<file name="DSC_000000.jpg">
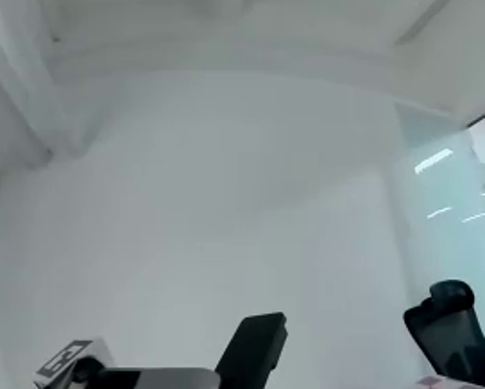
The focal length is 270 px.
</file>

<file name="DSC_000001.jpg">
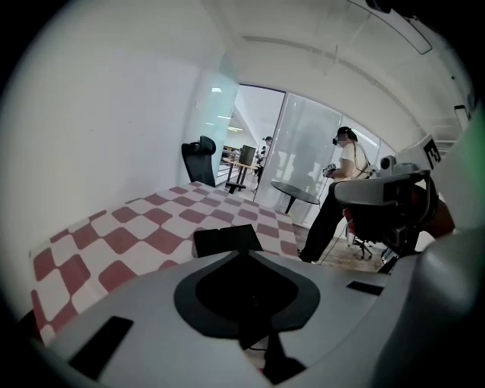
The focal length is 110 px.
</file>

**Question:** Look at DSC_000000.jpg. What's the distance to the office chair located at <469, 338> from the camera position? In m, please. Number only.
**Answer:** 0.84

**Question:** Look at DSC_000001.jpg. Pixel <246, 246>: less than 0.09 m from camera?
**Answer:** no

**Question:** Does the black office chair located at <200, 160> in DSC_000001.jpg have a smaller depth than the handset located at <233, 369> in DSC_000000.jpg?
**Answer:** no

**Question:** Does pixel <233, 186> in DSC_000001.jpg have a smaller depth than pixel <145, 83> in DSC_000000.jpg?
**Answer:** yes

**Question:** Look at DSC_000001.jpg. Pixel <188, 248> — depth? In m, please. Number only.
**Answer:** 0.24

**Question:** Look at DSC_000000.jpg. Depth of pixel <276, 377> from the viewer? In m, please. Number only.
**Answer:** 1.03

